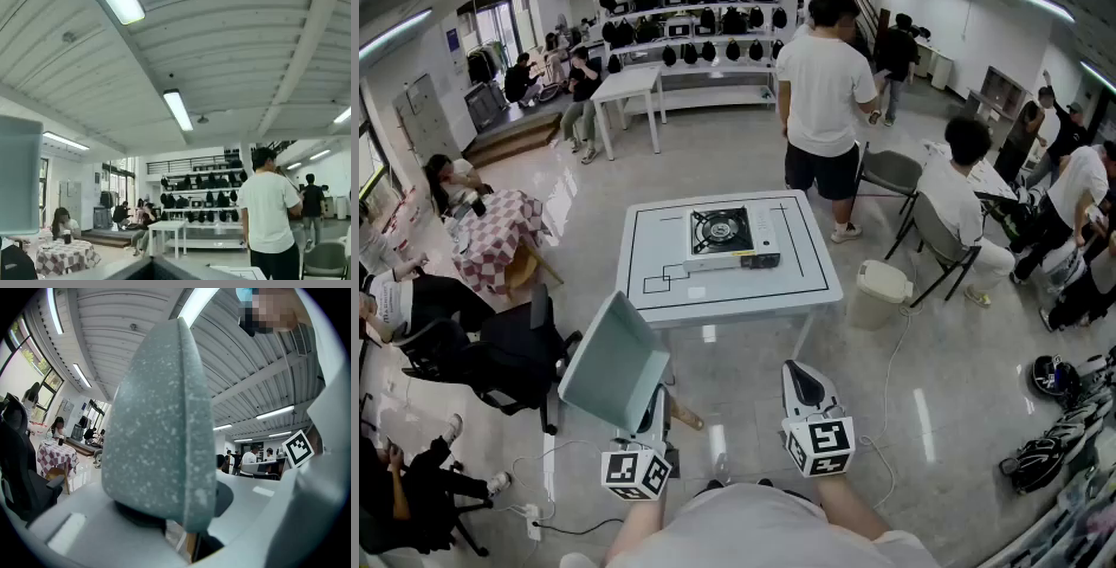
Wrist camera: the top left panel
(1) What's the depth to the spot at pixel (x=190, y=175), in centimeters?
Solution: 381.2 cm
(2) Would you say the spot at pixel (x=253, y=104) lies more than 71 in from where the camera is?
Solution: yes
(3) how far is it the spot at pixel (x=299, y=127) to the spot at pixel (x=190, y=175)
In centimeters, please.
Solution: 338.3 cm
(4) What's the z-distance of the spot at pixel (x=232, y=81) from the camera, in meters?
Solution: 2.580 m
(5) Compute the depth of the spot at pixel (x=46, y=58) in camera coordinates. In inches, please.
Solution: 65.9 in
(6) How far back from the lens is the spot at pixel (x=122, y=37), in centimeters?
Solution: 147.4 cm
